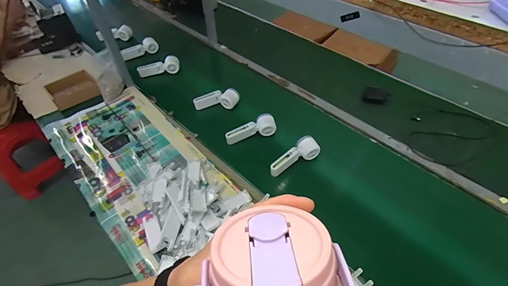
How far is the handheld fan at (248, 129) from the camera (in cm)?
92.0
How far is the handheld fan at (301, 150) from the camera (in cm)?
83.0
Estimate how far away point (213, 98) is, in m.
1.001
